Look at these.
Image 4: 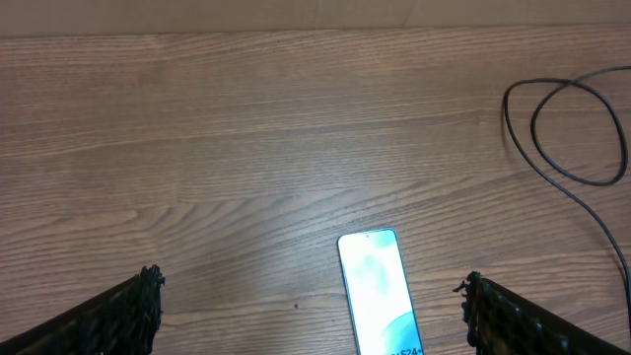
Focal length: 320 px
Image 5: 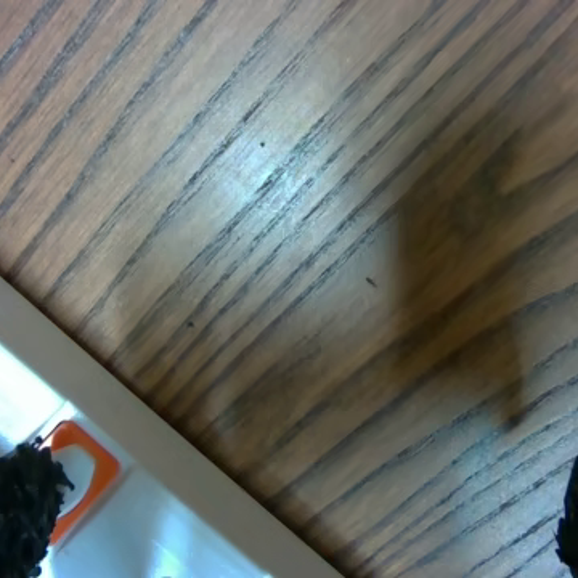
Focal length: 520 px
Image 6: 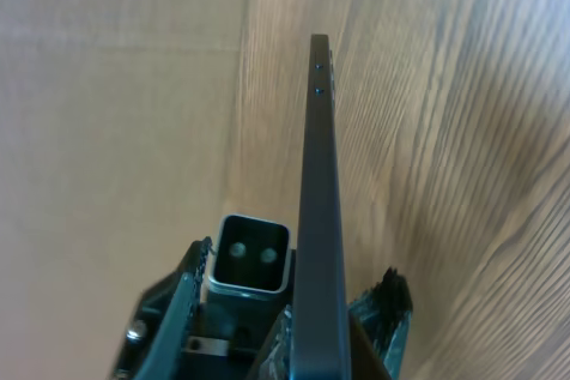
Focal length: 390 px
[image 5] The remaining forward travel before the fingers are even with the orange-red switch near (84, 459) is 0.6 cm.
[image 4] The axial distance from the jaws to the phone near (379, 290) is 21.4 cm.
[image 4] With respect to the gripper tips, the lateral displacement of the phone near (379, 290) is 7.6 cm right.
